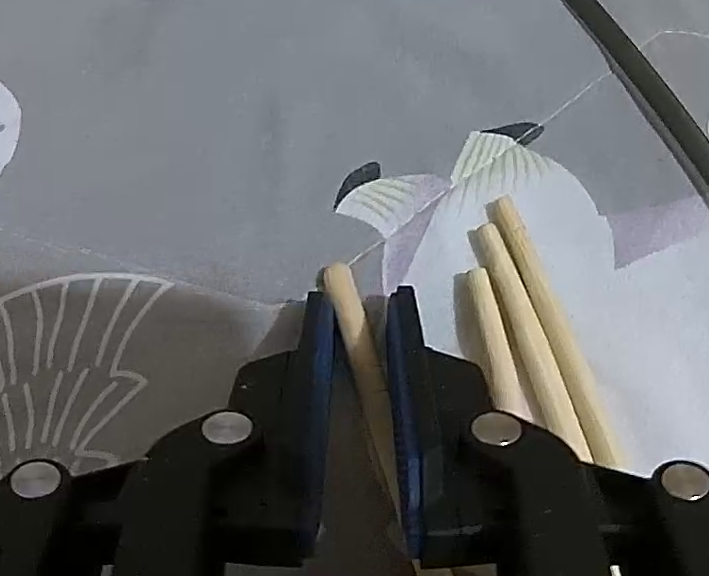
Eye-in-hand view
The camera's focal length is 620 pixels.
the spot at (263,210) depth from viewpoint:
140 millimetres
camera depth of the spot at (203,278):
132 millimetres
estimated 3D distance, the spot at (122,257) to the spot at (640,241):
119 millimetres
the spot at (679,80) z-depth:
151 millimetres
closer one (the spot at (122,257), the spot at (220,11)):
the spot at (122,257)
